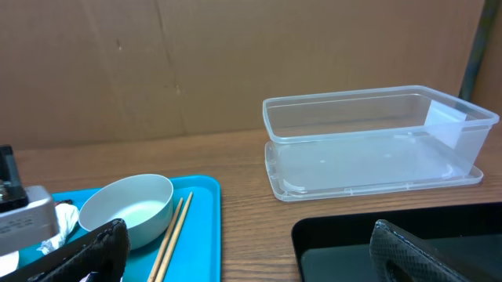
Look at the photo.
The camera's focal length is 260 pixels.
Say whether the black tray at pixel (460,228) is less than 50 cm from the pincer tips.

yes

